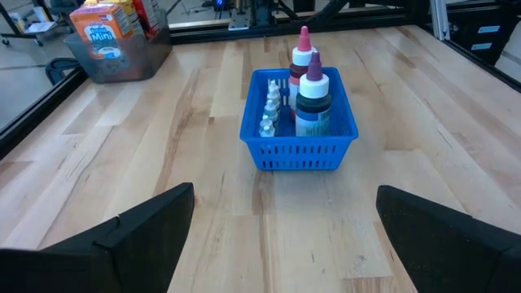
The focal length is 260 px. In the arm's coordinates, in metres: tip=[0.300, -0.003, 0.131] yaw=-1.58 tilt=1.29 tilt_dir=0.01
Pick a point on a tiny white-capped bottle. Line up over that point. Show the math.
Tiny white-capped bottle: at (269, 130)
Where the gripper would land: below the image
Offset right in the image ~ -0.009 m
Offset up in the image ~ 0.162 m
Image right, in the arm's axes = (cos(yaw), sin(yaw)) = (cos(-1.58), sin(-1.58)) = (-0.009, -1.000)
Image up, in the arm's axes = (-sin(yaw), cos(yaw)) = (1.000, -0.009)
Move = offset right * image right + offset up * image up = -0.009 * (-0.009, -1.000) + 0.162 * (1.000, -0.009) = (0.162, 0.008) m
Target = tip + move = (0.300, -0.003) + (0.162, 0.008) = (0.462, 0.005) m
Distance to move = sqrt(0.162**2 + 0.008**2) = 0.162 m
Lined up before moving (within 0.02 m)? 0.162 >= 0.02, so no
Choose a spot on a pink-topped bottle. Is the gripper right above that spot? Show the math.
Pink-topped bottle: at (303, 51)
Where the gripper would land: below the image
Offset right in the image ~ 0.034 m
Offset up in the image ~ 0.227 m
Image right, in the arm's axes = (cos(yaw), sin(yaw)) = (cos(-1.58), sin(-1.58)) = (-0.009, -1.000)
Image up, in the arm's axes = (-sin(yaw), cos(yaw)) = (1.000, -0.009)
Move = offset right * image right + offset up * image up = 0.034 * (-0.009, -1.000) + 0.227 * (1.000, -0.009) = (0.227, -0.036) m
Target = tip + move = (0.300, -0.003) + (0.227, -0.036) = (0.527, -0.039) m
Distance to move = sqrt(0.227**2 + (-0.036)**2) = 0.230 m
Lined up (within 0.02 m)? 0.230 >= 0.02, so no
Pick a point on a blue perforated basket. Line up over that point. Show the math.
Blue perforated basket: at (286, 151)
Where the gripper would land: below the image
Offset right in the image ~ 0.007 m
Offset up in the image ~ 0.136 m
Image right, in the arm's axes = (cos(yaw), sin(yaw)) = (cos(-1.58), sin(-1.58)) = (-0.009, -1.000)
Image up, in the arm's axes = (-sin(yaw), cos(yaw)) = (1.000, -0.009)
Move = offset right * image right + offset up * image up = 0.007 * (-0.009, -1.000) + 0.136 * (1.000, -0.009) = (0.136, -0.008) m
Target = tip + move = (0.300, -0.003) + (0.136, -0.008) = (0.436, -0.011) m
Distance to move = sqrt(0.136**2 + (-0.008)**2) = 0.136 m
Lined up before moving (within 0.02 m)? 0.136 >= 0.02, so no
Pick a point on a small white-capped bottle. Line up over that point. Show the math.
Small white-capped bottle: at (270, 108)
Where the gripper would land: below the image
Offset right in the image ~ -0.007 m
Offset up in the image ~ 0.207 m
Image right, in the arm's axes = (cos(yaw), sin(yaw)) = (cos(-1.58), sin(-1.58)) = (-0.009, -1.000)
Image up, in the arm's axes = (-sin(yaw), cos(yaw)) = (1.000, -0.009)
Move = offset right * image right + offset up * image up = -0.007 * (-0.009, -1.000) + 0.207 * (1.000, -0.009) = (0.207, 0.005) m
Target = tip + move = (0.300, -0.003) + (0.207, 0.005) = (0.507, 0.002) m
Distance to move = sqrt(0.207**2 + 0.005**2) = 0.207 m
Lined up before moving (within 0.02 m)? 0.207 >= 0.02, so no
